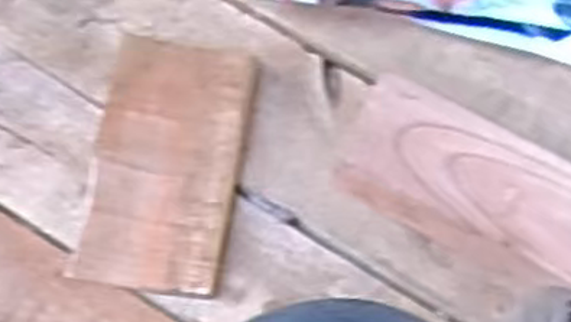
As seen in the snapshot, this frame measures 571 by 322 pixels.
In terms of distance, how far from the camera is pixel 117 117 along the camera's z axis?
53.7 cm

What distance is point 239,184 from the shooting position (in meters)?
0.528

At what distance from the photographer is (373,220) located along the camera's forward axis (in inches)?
20.56

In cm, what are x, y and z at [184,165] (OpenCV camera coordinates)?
(-5.3, 0.2, 52.8)

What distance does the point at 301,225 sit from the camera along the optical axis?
1.718ft

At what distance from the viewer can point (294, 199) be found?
52.8 cm

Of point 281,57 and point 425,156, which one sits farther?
point 281,57

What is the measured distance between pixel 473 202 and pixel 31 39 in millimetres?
262

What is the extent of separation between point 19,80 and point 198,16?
0.105 m

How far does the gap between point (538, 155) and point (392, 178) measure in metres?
0.076

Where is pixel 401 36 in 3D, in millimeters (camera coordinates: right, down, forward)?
(66, -71, 565)

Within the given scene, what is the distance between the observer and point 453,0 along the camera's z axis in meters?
0.523

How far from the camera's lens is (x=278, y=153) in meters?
0.537

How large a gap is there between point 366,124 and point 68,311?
0.176 m

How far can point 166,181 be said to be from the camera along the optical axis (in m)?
0.524

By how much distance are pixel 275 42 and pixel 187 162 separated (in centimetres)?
8.9

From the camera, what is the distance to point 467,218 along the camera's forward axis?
1.599 ft

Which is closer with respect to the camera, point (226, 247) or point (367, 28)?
point (226, 247)

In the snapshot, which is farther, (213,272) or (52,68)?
(52,68)

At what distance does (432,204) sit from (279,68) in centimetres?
12.4

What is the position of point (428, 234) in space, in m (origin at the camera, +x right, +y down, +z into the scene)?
(0.074, 0.038, 0.516)
